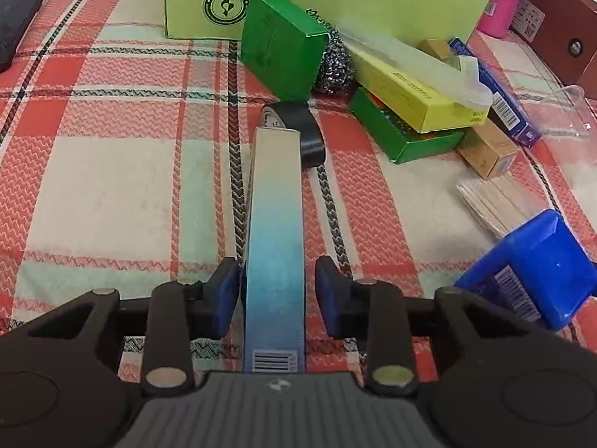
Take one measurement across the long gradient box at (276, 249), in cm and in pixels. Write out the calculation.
Physical size ≈ 2.2 cm
Endpoints: (245, 249), (303, 249)
Size in the image = 303 − 245 = 58 px
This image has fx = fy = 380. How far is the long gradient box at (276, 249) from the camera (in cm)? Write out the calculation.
Distance = focal length × physical size / size in the image = 380 × 2.2 / 58 = 14.4 cm
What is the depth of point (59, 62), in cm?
25.1
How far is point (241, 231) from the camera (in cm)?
19.3
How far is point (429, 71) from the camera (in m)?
0.240
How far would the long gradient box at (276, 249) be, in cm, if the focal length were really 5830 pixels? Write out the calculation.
Distance = focal length × physical size / size in the image = 5830 × 2.2 / 58 = 221.1 cm
